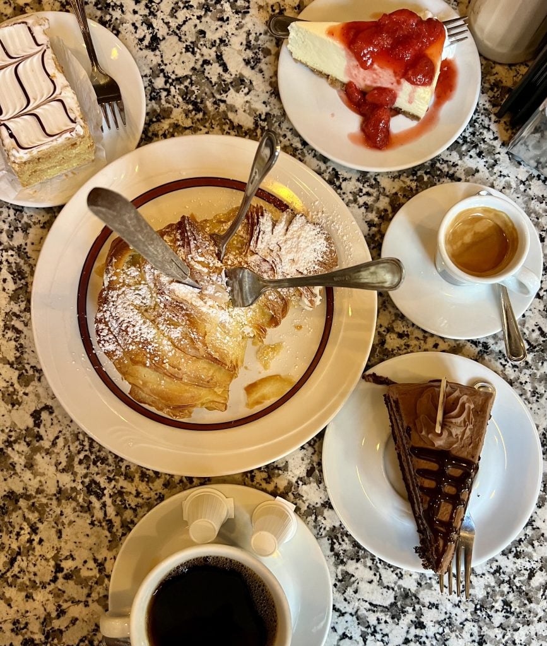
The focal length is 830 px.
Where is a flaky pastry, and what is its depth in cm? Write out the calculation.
Position in the image: (205, 320)
Edge pixels: (116, 369), (316, 223)
Apparent size = √((316 − 116)² + (369 − 223)²) = 248 px
True size ≈ 17.5 cm
Distance from the camera = focal length × true size / apparent size = 830 × 17.5 / 248 = 58.6 cm
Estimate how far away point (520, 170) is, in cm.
65.3
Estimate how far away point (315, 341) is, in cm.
62.6
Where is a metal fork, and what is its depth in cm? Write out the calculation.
Position in the image: (452, 27)
Edge pixels: (267, 25), (467, 29)
Apparent size = √((467 − 267)² + (29 − 25)²) = 200 px
True size ≈ 15.1 cm
Distance from the camera = focal length × true size / apparent size = 830 × 15.1 / 200 = 62.7 cm
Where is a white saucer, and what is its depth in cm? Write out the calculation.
Position in the image: (381, 476)
Edge pixels: (323, 466), (542, 460)
Apparent size = √((542 − 323)² + (466 − 460)²) = 219 px
True size ≈ 16.6 cm
Distance from the camera = focal length × true size / apparent size = 830 × 16.6 / 219 = 62.9 cm
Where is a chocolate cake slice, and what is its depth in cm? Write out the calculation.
Position in the image: (438, 458)
Edge pixels: (438, 381), (439, 573)
Apparent size = √((439 − 438)² + (573 − 381)²) = 192 px
True size ≈ 13.7 cm
Distance from the camera = focal length × true size / apparent size = 830 × 13.7 / 192 = 59.2 cm
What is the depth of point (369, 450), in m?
0.629
